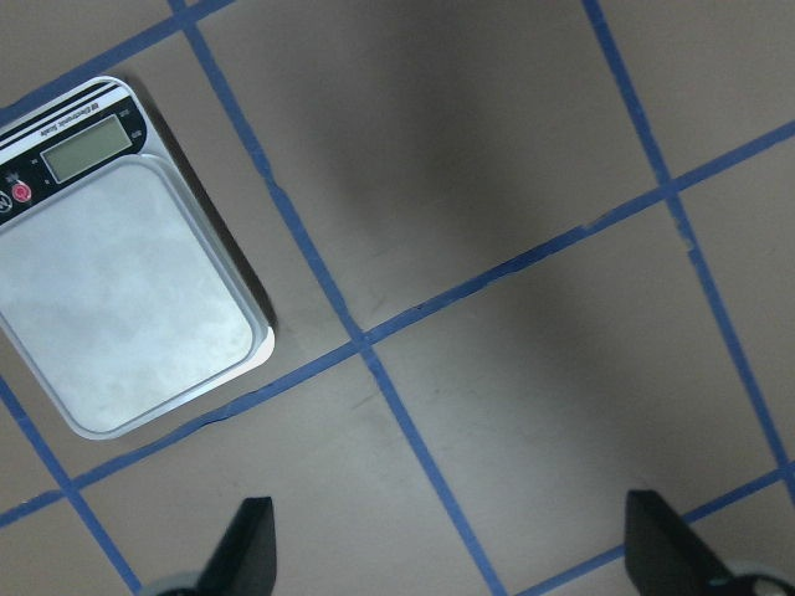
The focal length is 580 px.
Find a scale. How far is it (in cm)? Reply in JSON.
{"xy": [126, 261], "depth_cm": 35.5}
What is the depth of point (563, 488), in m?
0.43
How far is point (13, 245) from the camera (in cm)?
35.2
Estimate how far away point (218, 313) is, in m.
0.36
